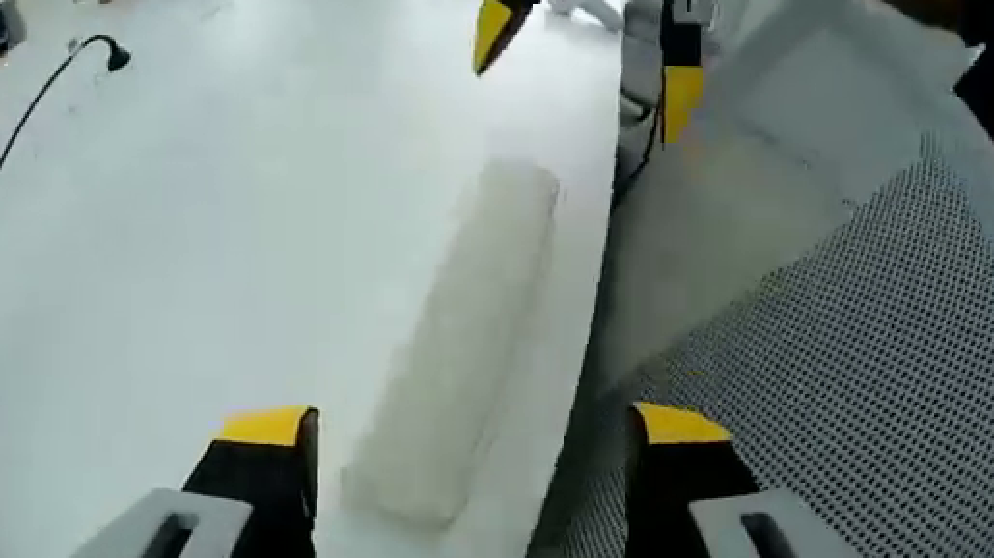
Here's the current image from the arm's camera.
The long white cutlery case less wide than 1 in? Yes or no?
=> No.
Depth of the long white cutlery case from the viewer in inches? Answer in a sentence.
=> The long white cutlery case sits about 9.3 in away.
